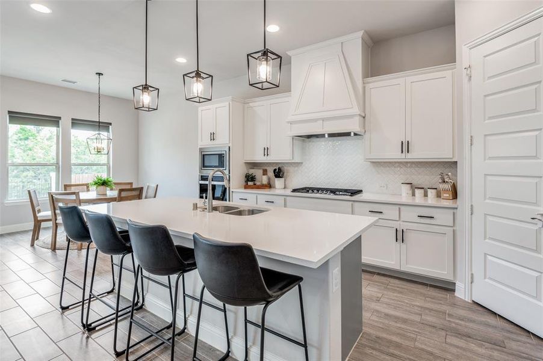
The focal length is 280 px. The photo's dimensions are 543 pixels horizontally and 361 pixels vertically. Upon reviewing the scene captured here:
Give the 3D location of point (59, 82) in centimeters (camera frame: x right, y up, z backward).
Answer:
(-415, 193, -555)

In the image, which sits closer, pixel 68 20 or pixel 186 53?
pixel 68 20

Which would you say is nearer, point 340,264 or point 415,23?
point 340,264

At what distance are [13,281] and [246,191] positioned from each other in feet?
9.73

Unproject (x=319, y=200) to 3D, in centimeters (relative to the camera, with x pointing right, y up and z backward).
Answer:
(62, -26, -366)

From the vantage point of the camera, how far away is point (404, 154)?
333 cm

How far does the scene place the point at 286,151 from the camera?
4.33 m

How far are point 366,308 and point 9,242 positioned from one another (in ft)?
18.4

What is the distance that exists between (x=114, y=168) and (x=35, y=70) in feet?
8.18

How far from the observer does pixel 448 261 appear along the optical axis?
9.49 ft

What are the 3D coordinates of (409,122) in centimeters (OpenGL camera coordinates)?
(160, 68, -329)

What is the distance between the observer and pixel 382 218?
10.6 feet

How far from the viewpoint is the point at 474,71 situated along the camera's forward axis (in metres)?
2.61

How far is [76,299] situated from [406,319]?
307 cm

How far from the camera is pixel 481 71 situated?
2.55 meters

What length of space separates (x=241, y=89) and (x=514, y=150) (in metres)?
4.14

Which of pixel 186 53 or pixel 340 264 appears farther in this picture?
pixel 186 53

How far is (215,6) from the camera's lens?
116 inches

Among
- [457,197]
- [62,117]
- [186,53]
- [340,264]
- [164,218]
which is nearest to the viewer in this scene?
[340,264]

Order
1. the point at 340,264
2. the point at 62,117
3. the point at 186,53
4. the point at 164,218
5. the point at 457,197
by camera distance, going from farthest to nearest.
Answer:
the point at 62,117 → the point at 186,53 → the point at 457,197 → the point at 164,218 → the point at 340,264

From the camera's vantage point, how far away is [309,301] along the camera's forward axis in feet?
5.31

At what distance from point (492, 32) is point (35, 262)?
5735 millimetres

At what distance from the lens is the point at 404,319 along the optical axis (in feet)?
7.89
